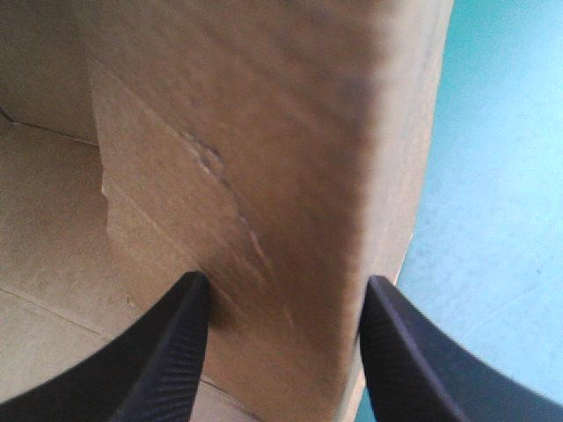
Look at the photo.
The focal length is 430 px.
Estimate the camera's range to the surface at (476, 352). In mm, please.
~197 mm

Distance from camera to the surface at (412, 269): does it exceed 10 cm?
Yes

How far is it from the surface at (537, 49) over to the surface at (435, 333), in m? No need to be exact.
~0.26 m

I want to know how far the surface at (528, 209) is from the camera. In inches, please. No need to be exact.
~9 in

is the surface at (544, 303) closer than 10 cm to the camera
No

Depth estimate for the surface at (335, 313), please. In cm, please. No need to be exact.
~10 cm

